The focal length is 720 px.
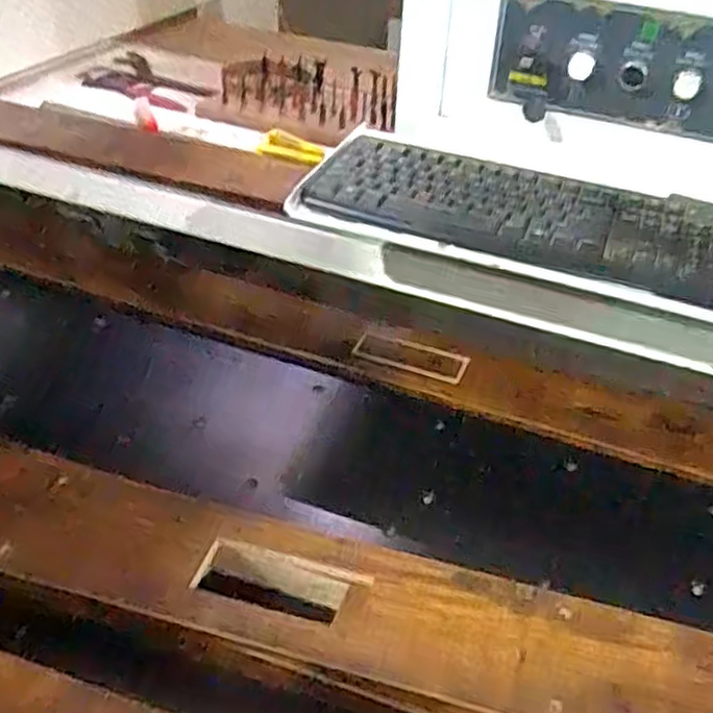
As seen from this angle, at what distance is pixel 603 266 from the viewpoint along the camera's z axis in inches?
23.82

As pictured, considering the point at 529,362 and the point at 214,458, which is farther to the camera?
the point at 214,458

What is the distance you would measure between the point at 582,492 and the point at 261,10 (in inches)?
47.65

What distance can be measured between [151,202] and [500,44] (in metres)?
0.45

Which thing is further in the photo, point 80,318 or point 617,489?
point 80,318

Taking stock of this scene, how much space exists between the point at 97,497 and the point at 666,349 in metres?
0.54

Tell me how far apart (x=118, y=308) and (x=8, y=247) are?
19.9 centimetres

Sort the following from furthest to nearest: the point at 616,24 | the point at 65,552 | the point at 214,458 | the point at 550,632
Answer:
1. the point at 214,458
2. the point at 616,24
3. the point at 65,552
4. the point at 550,632

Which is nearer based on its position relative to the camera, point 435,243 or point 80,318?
point 435,243

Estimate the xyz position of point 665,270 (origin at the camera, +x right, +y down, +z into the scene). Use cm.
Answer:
(27.0, -7.5, 60.6)

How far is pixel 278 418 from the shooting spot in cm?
85.5

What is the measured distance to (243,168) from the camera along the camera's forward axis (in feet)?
3.01

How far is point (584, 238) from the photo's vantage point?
628 mm

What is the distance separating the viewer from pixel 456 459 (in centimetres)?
78.1

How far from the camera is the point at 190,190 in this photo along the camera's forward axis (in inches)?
34.89

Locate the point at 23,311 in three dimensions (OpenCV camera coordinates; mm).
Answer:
(-412, -59, 940)

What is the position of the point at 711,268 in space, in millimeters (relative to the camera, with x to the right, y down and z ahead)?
(315, -78, 611)

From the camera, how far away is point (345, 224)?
2.190ft

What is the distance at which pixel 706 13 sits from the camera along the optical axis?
0.66m

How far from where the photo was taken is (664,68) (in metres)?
0.70

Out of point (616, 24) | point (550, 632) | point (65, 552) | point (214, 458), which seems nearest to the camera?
point (550, 632)

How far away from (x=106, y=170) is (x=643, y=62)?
0.65 metres

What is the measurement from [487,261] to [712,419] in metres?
0.32
